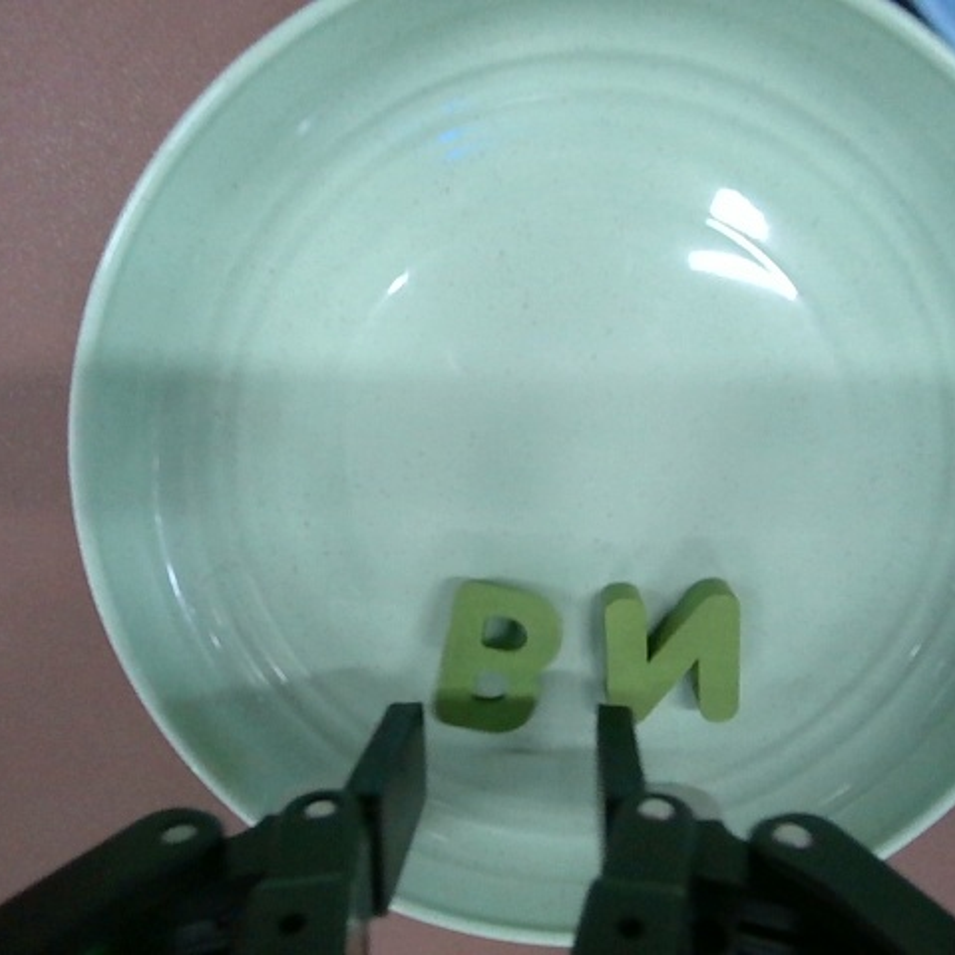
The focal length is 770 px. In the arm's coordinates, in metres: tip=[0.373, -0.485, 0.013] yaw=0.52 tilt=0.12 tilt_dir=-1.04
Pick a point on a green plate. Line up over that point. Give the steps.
Green plate: at (564, 299)
Spot straight below the gripper: (511, 737)
Offset right in the image ≈ 0.013 m
Offset up in the image ≈ 0.100 m
Image right, in the arm's axes = (cos(yaw), sin(yaw)) = (cos(0.52), sin(0.52)) = (0.868, 0.497)
Image up, in the arm's axes = (-sin(yaw), cos(yaw)) = (-0.497, 0.868)
Move = offset right × image right + offset up × image up = 0.013 × (0.868, 0.497) + 0.100 × (-0.497, 0.868) = (-0.038, 0.093) m
Target = tip + move = (0.373, -0.485) + (-0.038, 0.093) = (0.335, -0.392) m
Distance to move = √((-0.038)² + 0.093²) = 0.100 m
Lined up before the move (within 0.02 m)? 0.100 ≥ 0.02, so no
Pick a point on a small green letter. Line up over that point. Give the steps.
Small green letter: at (506, 631)
Spot straight below the gripper: (511, 737)
Offset right in the image ≈ 0.000 m
Offset up in the image ≈ 0.028 m
Image right, in the arm's axes = (cos(yaw), sin(yaw)) = (cos(0.52), sin(0.52)) = (0.868, 0.497)
Image up, in the arm's axes = (-sin(yaw), cos(yaw)) = (-0.497, 0.868)
Move = offset right × image right + offset up × image up = 0.000 × (0.868, 0.497) + 0.028 × (-0.497, 0.868) = (-0.014, 0.024) m
Target = tip + move = (0.373, -0.485) + (-0.014, 0.024) = (0.359, -0.461) m
Distance to move = √((-0.014)² + 0.024²) = 0.028 m
Lined up before the move (within 0.02 m)? 0.028 ≥ 0.02, so no
